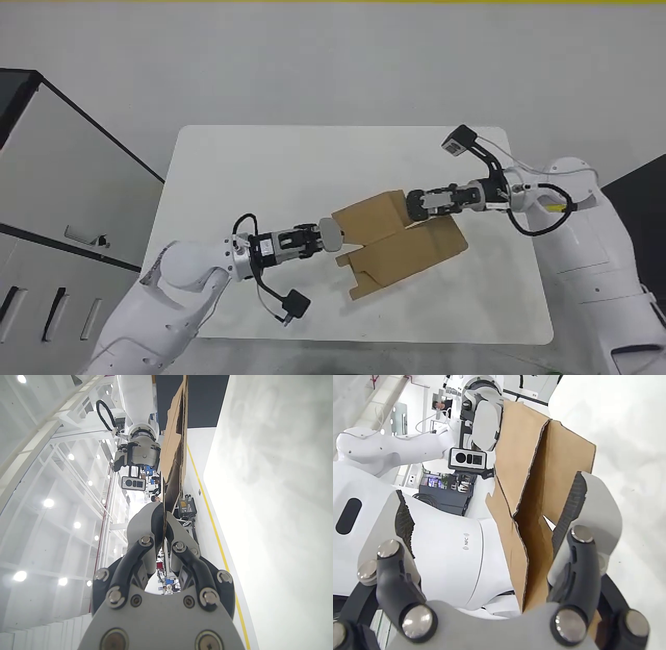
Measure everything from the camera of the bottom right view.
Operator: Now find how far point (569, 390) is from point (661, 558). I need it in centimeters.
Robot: 49.9 centimeters
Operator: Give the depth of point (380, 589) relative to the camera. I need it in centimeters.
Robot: 7.2 centimeters
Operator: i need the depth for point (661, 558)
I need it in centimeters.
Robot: 27.5 centimeters
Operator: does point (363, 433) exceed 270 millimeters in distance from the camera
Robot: yes
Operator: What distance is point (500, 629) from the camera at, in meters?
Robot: 0.059 meters
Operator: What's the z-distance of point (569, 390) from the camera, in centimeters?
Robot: 54.7 centimeters
